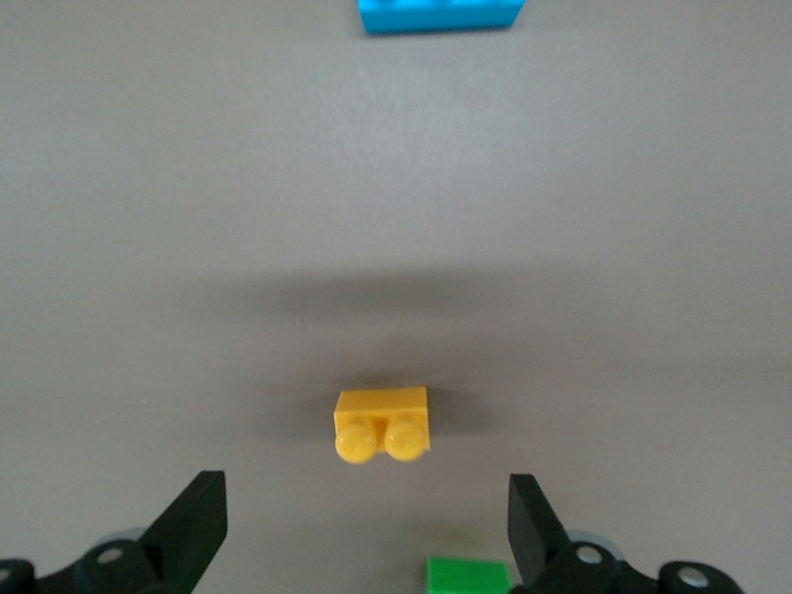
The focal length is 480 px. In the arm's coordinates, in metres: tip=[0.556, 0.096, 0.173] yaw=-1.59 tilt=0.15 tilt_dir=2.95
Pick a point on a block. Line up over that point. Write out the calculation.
Block: pixel (386, 420)
Where the gripper would land: (391, 329)
Gap right in the picture ≈ -0.003 m
Gap up in the picture ≈ -0.055 m
Picture right, in the arm's axes = (cos(yaw), sin(yaw)) = (cos(-1.59), sin(-1.59)) = (-0.019, -1.000)
Picture up, in the arm's axes = (-sin(yaw), cos(yaw)) = (1.000, -0.019)
Move = gap right × picture right + gap up × picture up = -0.003 × (-0.019, -1.000) + (-0.055) × (1.000, -0.019) = (-0.055, 0.004) m
Target = tip + move = (0.556, 0.096) + (-0.055, 0.004) = (0.501, 0.100) m
Distance to move = √((-0.055)² + 0.004²) = 0.055 m
Lined up before moving (within 0.02 m)? 0.055 ≥ 0.02, so no
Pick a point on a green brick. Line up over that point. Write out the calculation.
Green brick: pixel (449, 576)
Where the gripper would land: (391, 329)
Gap right in the picture ≈ 0.041 m
Gap up in the picture ≈ -0.196 m
Picture right, in the arm's axes = (cos(yaw), sin(yaw)) = (cos(-1.59), sin(-1.59)) = (-0.019, -1.000)
Picture up, in the arm's axes = (-sin(yaw), cos(yaw)) = (1.000, -0.019)
Move = gap right × picture right + gap up × picture up = 0.041 × (-0.019, -1.000) + (-0.196) × (1.000, -0.019) = (-0.197, -0.037) m
Target = tip + move = (0.556, 0.096) + (-0.197, -0.037) = (0.359, 0.059) m
Distance to move = √((-0.197)² + (-0.037)²) = 0.200 m
Lined up before moving (within 0.02 m)? 0.200 ≥ 0.02, so no
